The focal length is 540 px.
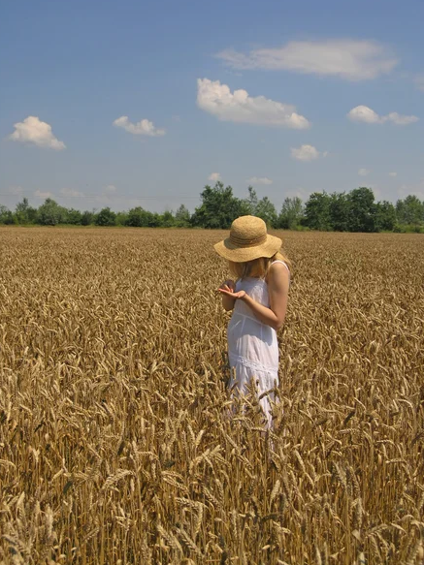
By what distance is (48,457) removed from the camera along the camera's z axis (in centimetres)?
307

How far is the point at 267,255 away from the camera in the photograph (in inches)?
140

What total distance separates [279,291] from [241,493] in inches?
54.0

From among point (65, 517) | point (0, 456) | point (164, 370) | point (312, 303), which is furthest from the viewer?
point (312, 303)

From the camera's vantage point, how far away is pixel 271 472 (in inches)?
109

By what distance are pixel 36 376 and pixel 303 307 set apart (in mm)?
4092

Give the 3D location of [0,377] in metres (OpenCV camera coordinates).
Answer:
(-1.54, 0.69, 3.97)

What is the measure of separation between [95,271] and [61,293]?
4.51 meters

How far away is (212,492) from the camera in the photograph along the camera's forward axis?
236 cm

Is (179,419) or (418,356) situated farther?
(418,356)

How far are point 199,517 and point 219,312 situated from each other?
17.0 ft

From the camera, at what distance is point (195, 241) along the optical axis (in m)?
32.7

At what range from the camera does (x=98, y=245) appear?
24659mm

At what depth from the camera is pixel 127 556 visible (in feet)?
8.02

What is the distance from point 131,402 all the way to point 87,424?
16.3 inches

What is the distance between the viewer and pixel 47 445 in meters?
2.95

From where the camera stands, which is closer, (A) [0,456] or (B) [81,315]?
(A) [0,456]

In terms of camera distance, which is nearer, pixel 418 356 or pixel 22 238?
pixel 418 356

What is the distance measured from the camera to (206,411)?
9.74 feet

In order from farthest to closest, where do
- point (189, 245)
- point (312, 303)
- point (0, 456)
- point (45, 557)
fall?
point (189, 245), point (312, 303), point (0, 456), point (45, 557)

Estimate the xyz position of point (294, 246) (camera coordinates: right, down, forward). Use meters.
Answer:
(4.32, -1.88, 28.56)

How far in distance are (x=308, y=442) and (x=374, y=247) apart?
2847 centimetres

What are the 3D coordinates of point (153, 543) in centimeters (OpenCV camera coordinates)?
(-26, 118, 245)
